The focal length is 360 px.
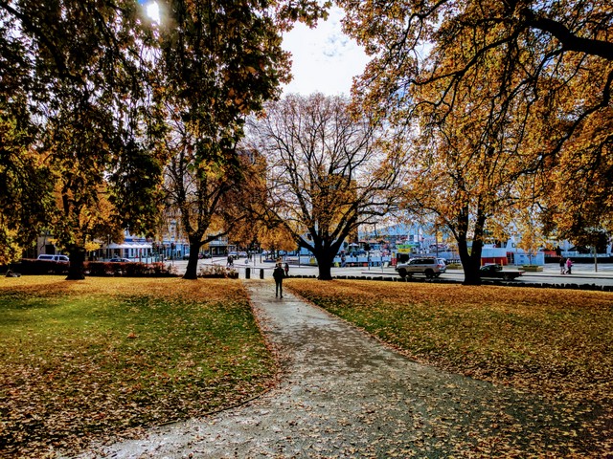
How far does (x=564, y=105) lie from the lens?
44.7 ft

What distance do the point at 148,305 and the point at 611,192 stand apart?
1880cm

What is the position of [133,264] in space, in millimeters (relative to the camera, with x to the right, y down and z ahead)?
(-15721, 3179, 32656)

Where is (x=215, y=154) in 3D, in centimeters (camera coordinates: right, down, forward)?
(-152, -127, 605)

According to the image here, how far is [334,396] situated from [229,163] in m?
4.25

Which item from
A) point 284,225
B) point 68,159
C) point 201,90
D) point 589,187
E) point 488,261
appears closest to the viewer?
point 201,90

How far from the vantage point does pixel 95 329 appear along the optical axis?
34.5 ft

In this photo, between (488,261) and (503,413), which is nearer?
(503,413)

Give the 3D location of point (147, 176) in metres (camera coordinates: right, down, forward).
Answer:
(-3.14, -1.05, 7.07)

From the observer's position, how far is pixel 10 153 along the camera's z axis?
8914 mm

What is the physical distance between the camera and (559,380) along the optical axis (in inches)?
258

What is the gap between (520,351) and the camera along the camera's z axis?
8398 mm

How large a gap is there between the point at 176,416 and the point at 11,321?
9740mm

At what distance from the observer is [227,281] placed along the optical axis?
28.4 metres

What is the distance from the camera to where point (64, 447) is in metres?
4.34

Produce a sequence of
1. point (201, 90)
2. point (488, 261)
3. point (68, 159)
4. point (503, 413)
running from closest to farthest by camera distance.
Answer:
point (503, 413)
point (201, 90)
point (68, 159)
point (488, 261)

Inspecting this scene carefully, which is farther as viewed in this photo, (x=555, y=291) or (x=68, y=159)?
(x=555, y=291)

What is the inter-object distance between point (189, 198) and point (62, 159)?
21.0 m

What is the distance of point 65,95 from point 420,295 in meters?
17.6

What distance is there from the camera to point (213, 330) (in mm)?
10953

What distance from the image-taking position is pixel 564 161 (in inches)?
520

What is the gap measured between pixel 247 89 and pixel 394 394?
554cm

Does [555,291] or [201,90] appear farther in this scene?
[555,291]
